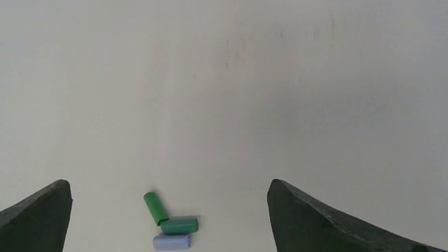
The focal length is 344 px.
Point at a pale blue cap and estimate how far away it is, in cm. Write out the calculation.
Pixel: (172, 242)
Edges: (152, 242), (190, 242)
Size in the image = 190 - 152 = 38 px
True size ~ 3.3 cm
Depth = focal length * true size / size in the image = 344 * 3.3 / 38 = 29.9 cm
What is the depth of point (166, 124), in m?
0.347
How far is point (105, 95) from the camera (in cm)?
39.4
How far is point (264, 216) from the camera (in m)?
0.275
